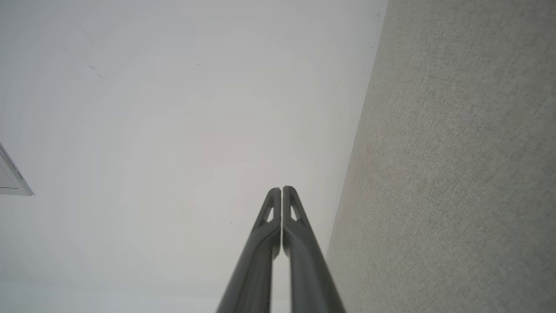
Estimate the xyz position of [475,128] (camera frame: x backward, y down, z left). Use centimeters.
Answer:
(-14.7, -2.1, -14.3)

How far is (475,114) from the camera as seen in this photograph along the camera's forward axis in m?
0.147

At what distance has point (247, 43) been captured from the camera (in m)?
0.451

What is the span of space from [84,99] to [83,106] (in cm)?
1.6

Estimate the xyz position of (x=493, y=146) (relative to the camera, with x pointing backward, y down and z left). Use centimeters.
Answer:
(-13.3, -0.7, -14.3)

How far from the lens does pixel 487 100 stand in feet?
0.454

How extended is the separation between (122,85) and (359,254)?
595 mm

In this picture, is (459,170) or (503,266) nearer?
(503,266)

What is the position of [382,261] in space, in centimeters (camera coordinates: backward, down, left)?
(-26.7, 13.1, -13.5)

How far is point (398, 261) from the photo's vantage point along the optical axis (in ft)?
0.759

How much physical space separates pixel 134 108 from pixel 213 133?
0.622 feet

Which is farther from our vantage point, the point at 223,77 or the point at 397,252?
the point at 223,77

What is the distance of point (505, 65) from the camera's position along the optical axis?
4.95 inches

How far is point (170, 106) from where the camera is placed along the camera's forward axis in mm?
497

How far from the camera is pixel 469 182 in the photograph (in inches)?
5.89

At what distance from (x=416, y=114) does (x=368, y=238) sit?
0.618ft

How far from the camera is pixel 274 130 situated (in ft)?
1.726

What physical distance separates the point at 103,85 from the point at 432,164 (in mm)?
629

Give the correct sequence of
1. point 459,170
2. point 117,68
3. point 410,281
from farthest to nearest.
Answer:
1. point 117,68
2. point 410,281
3. point 459,170

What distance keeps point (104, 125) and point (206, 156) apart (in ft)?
0.819

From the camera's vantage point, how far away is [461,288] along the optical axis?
0.153 metres

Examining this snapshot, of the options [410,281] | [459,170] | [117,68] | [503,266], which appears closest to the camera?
[503,266]

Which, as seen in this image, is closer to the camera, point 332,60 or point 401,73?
point 401,73
